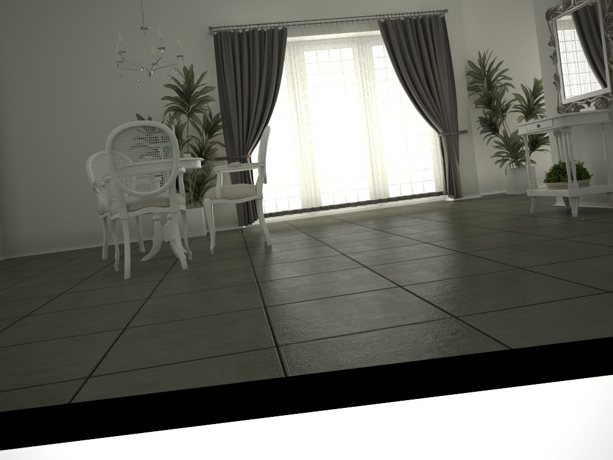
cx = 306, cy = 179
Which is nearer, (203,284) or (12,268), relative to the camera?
(203,284)

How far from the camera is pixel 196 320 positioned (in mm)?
2204

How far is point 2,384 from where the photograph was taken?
1655 millimetres

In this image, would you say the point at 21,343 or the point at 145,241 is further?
the point at 145,241

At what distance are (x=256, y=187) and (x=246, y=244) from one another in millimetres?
596

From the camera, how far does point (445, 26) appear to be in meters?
7.35

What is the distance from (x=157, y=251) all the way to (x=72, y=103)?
3.24 m

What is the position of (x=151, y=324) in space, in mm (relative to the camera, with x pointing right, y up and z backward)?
(-650, -606, -2222)

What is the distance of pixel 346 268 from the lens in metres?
3.01

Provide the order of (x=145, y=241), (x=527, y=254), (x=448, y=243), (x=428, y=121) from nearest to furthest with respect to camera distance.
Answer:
(x=527, y=254)
(x=448, y=243)
(x=145, y=241)
(x=428, y=121)

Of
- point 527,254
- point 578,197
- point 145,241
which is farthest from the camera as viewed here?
point 145,241

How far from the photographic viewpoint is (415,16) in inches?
286

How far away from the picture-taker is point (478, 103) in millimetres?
7312

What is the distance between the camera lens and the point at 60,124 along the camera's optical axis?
22.3 ft

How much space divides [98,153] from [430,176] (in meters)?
4.41

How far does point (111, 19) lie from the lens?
690cm

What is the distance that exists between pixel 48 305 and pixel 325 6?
5601 mm

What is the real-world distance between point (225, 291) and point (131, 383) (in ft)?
3.98

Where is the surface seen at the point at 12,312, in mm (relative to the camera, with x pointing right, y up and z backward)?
(-1599, -720, -2879)

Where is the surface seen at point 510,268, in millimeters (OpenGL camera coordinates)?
(963, -415, -2496)

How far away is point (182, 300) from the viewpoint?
265 centimetres

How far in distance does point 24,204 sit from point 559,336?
675cm

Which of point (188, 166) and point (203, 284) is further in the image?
point (188, 166)
